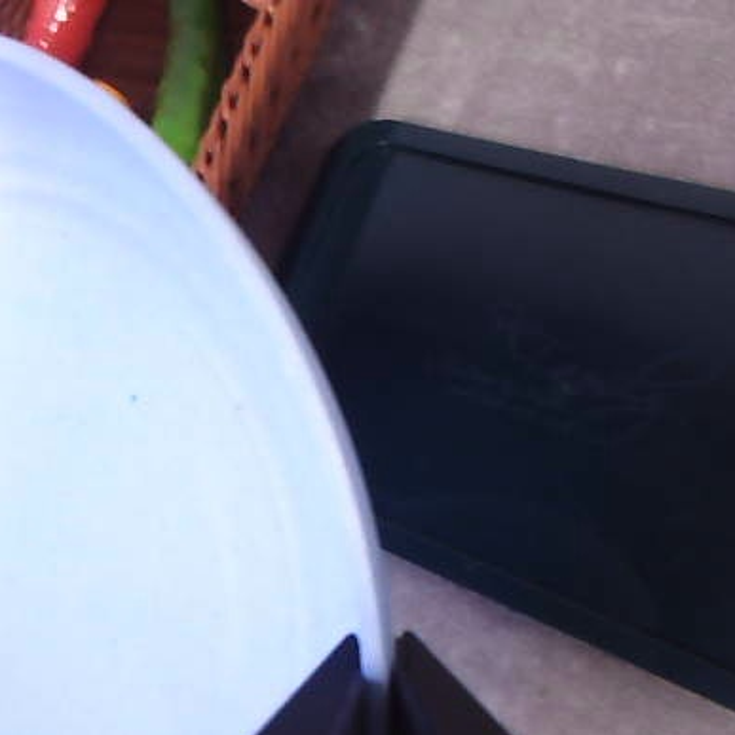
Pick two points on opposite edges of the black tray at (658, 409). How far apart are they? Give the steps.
Actual size ~ 16.3 cm
Edges: (583, 637), (677, 183)
Apparent size = sqrt((677 - 583)**2 + (637 - 183)**2) = 464 px
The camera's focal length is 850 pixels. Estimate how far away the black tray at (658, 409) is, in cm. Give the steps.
Distance = focal length * actual size / apparent size = 850 * 16.3 / 464 = 29.9 cm
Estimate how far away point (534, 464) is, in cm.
30.3
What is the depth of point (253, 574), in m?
0.144
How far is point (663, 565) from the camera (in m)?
0.280
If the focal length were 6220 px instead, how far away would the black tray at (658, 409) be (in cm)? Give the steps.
Distance = focal length * actual size / apparent size = 6220 * 16.3 / 464 = 218.5 cm
